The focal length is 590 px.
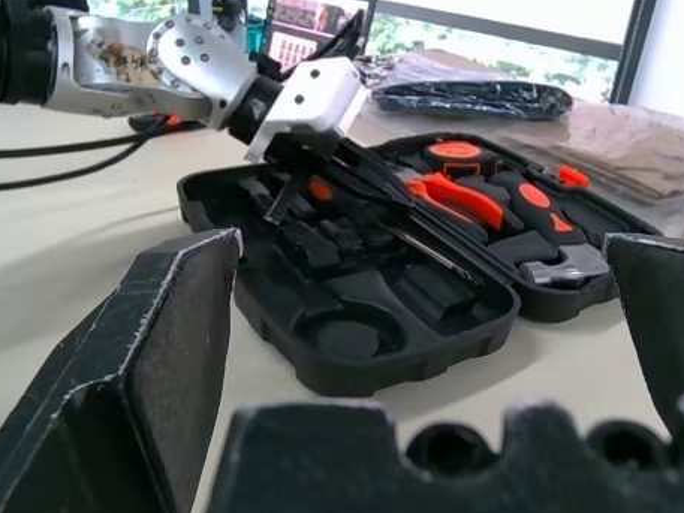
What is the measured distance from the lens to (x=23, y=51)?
1.039 feet

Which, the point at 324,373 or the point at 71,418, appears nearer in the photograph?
the point at 71,418

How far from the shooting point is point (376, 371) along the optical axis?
28.4 centimetres

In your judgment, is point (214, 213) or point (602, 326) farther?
point (214, 213)

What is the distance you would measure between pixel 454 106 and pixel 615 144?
18.4 centimetres

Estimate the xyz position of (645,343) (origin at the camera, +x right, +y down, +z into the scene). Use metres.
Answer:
(0.047, 0.013, 0.088)

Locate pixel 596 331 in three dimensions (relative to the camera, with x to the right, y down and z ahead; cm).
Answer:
(15.7, 4.6, 35.5)

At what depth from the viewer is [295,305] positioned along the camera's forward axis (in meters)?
0.34

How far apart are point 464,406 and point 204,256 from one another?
0.24m

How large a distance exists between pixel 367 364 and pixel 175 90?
7.99 inches

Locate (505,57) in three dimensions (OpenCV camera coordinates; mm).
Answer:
(308, -376, 1074)

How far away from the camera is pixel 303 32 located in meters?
1.16

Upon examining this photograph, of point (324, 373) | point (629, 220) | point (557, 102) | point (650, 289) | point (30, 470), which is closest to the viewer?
point (30, 470)

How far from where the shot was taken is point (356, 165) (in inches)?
16.01

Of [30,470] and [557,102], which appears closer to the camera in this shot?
[30,470]

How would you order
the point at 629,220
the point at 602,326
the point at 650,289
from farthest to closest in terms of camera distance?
the point at 629,220
the point at 602,326
the point at 650,289

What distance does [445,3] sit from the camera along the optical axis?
1124mm

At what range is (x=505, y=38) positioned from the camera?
1059mm

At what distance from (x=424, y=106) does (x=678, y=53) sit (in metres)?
0.49

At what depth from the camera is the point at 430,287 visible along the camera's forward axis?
1.167 ft

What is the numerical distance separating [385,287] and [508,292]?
7.2 cm

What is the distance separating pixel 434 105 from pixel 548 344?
390mm

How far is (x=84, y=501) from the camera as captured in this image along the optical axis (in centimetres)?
6.4
